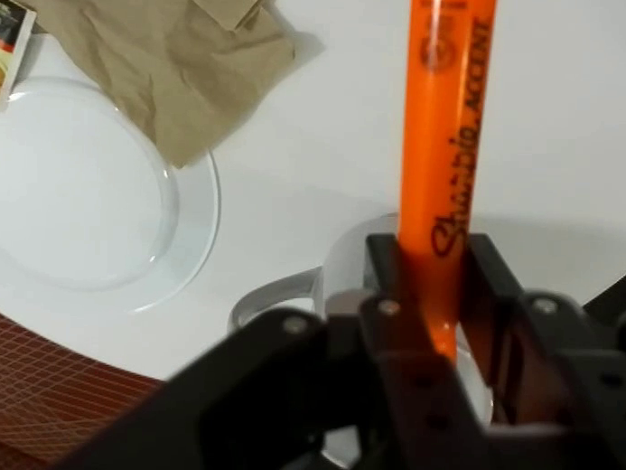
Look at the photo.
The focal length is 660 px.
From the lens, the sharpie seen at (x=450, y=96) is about 0.132 metres away.
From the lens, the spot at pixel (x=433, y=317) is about 0.157 metres away.
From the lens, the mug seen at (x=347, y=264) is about 0.343 metres away.
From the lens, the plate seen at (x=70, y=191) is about 0.403 metres away.
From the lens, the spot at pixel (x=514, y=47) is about 0.343 metres away.
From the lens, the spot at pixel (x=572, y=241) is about 0.388 metres away.
